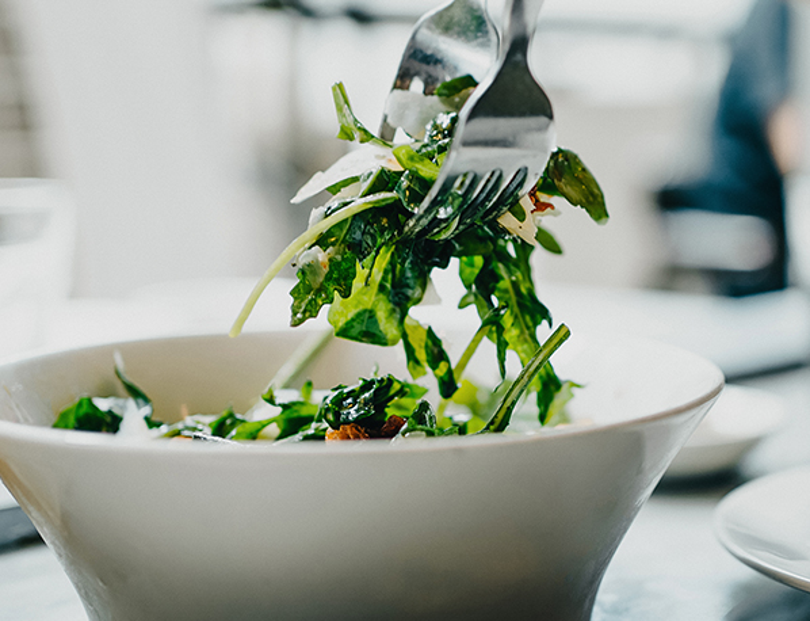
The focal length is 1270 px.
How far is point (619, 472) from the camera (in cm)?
29.1
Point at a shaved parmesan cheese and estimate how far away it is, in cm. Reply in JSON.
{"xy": [348, 168], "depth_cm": 34.1}
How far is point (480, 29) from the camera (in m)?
0.389
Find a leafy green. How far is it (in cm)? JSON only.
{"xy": [369, 402], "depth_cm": 34.7}
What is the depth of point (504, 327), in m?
0.370
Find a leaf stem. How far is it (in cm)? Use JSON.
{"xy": [304, 246], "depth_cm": 33.3}
